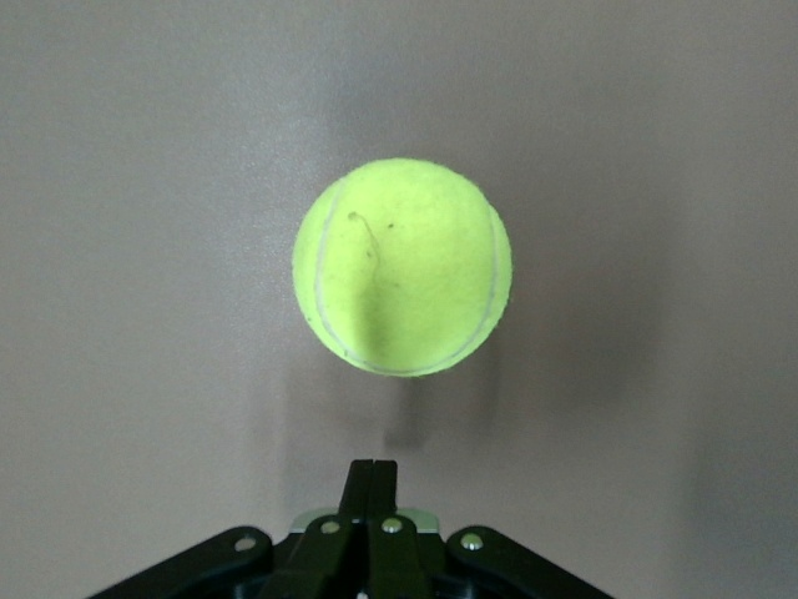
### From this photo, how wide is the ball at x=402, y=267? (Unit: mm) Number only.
57

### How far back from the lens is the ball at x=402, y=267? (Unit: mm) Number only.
115

